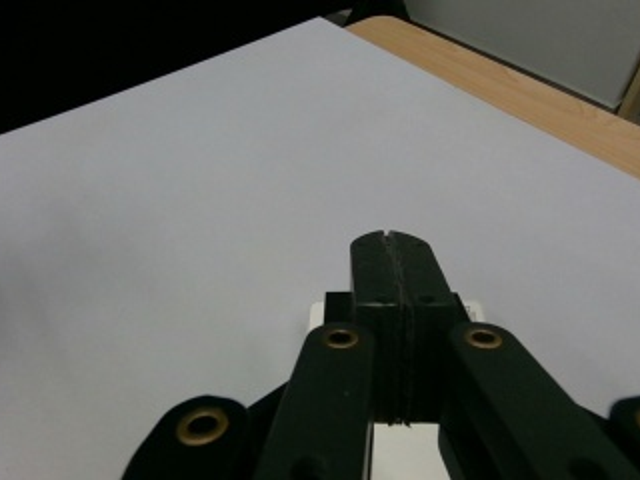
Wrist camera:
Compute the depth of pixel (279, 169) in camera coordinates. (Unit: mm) 330 mm.
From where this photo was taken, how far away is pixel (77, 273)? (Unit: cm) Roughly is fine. 28 cm.
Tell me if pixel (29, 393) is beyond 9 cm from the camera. Yes.
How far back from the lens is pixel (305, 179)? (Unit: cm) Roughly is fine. 32 cm.
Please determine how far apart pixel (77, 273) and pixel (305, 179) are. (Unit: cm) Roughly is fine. 16 cm.
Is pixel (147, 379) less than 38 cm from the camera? Yes.
